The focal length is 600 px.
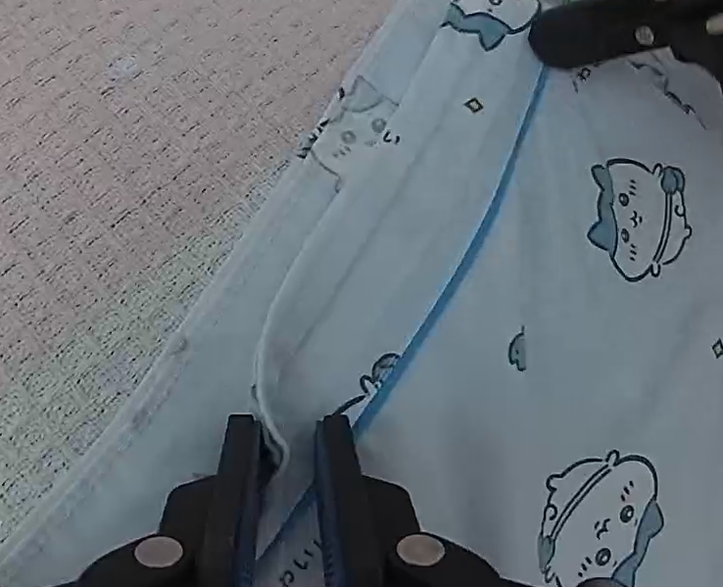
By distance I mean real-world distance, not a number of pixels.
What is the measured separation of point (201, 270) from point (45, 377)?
0.043m

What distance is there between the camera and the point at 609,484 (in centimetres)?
15.0

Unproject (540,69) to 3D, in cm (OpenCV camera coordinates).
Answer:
(5.9, -7.1, 17.9)

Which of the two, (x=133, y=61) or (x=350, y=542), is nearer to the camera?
(x=350, y=542)

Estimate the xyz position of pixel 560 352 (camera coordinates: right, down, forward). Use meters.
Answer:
(0.052, 0.015, 0.151)

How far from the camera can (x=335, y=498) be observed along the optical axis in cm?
9.0

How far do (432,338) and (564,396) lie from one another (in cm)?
4.1

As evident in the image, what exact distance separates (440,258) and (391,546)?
0.079m

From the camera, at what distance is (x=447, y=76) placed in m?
0.163

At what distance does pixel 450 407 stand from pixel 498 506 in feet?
0.091

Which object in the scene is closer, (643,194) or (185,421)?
(185,421)

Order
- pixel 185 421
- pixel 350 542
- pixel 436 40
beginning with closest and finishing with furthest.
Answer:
1. pixel 350 542
2. pixel 185 421
3. pixel 436 40

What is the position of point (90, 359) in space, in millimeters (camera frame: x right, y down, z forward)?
(-58, 14, 120)

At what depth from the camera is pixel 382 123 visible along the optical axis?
0.494ft

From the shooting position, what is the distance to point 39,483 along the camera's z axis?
0.106m

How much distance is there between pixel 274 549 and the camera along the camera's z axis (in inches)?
4.52

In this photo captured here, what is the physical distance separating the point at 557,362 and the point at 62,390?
11.9cm

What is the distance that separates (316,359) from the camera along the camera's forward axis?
129mm

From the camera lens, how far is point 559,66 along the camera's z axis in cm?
17.6

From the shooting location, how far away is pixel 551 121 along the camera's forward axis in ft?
0.570

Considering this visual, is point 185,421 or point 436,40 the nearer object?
point 185,421

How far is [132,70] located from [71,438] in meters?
0.095

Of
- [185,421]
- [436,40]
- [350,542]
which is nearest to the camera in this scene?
[350,542]
